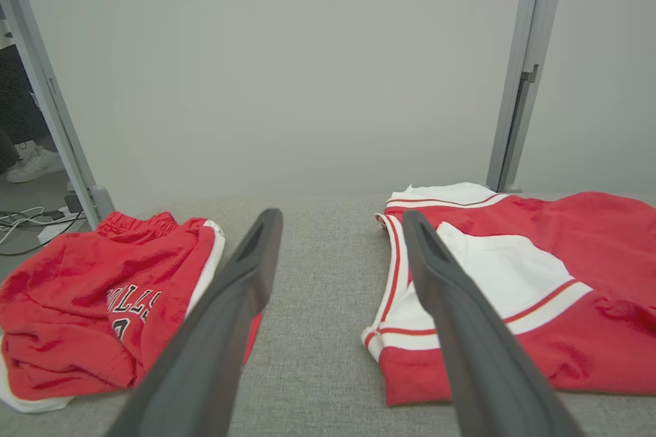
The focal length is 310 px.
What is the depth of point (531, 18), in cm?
57.3
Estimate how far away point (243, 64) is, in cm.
64.0
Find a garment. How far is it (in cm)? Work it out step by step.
Location: (97, 300)
Opposite edges: (17, 410), (153, 217)
Size in the image = √((153 − 17)² + (410 − 217)²) = 236 px
Physical size ≈ 18.5 cm
Depth = focal length × physical size ÷ size in the image = 310 × 18.5 ÷ 236 = 24.3 cm
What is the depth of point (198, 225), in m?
0.303
